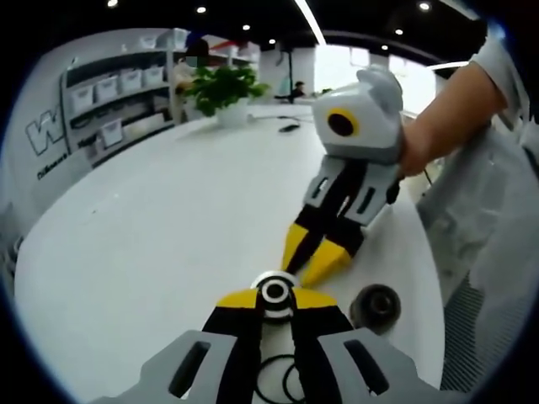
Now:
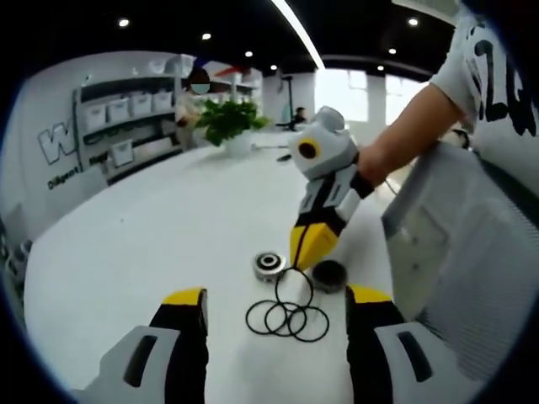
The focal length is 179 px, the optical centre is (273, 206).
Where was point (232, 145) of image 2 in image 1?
[226, 115]
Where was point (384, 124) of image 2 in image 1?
hidden
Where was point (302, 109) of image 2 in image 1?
[301, 84]
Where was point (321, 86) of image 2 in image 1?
[321, 61]
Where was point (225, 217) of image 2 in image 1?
[214, 206]
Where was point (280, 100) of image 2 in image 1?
[279, 72]
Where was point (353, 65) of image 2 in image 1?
[356, 42]
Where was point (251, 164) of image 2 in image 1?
[248, 136]
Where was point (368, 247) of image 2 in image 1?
[411, 254]
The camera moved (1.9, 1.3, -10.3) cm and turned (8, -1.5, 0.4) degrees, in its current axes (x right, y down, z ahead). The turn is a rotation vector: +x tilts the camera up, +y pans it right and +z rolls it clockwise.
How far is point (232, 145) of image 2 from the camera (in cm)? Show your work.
Same point in image 1: (226, 115)
Lens distortion: too large to triangulate
Estimated depth ~ 82.4 cm
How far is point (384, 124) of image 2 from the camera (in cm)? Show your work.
Same point in image 1: hidden, so can't triangulate
Estimated depth ~ 366.7 cm
